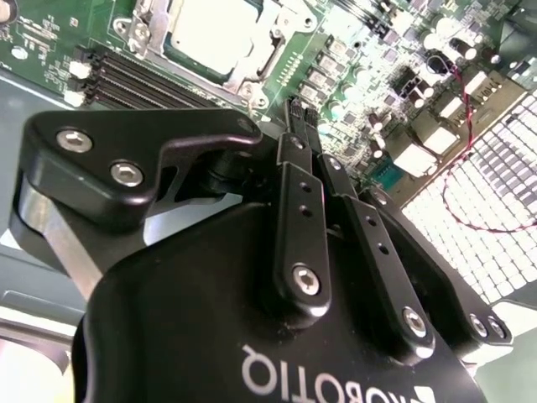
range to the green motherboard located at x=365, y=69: 202 mm
